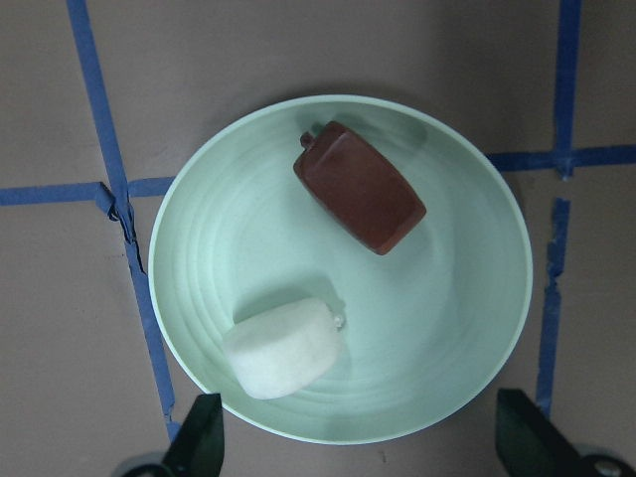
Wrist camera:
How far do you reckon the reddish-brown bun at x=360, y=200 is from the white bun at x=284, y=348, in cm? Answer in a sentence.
A straight line from the reddish-brown bun at x=360, y=200 to the white bun at x=284, y=348 would be 8.4 cm long.
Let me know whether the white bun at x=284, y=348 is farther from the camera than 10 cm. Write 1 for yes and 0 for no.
1
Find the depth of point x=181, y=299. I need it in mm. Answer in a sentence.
From the lens, point x=181, y=299 is about 256 mm away.
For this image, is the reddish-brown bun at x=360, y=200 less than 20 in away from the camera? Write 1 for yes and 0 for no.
1
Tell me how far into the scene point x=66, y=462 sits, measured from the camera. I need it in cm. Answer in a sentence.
From the lens, point x=66, y=462 is about 32.1 cm away.
